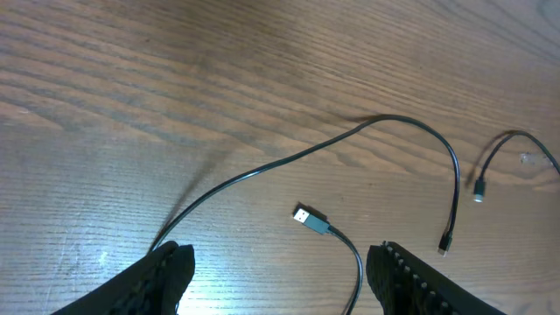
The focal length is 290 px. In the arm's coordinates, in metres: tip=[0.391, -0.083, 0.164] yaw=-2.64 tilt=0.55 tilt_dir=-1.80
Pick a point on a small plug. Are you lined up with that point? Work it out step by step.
Small plug: pixel (479, 184)
Spot straight below the gripper: (207, 185)
Gap right in the picture ≈ 0.355 m
Gap up in the picture ≈ -0.016 m
Picture right, in the arm's axes = (cos(yaw), sin(yaw)) = (cos(-2.64), sin(-2.64)) = (-0.877, -0.481)
Picture up, in the arm's axes = (-sin(yaw), cos(yaw)) = (0.481, -0.877)
Move = gap right × picture right + gap up × picture up = 0.355 × (-0.877, -0.481) + (-0.016) × (0.481, -0.877) = (-0.319, -0.157) m
Goal = tip + move = (0.391, -0.083) + (-0.319, -0.157) = (0.072, -0.240) m
Length of the move = √((-0.319)² + (-0.157)²) = 0.356 m
Lined up (within 0.02 m)? 0.356 ≥ 0.02, so no
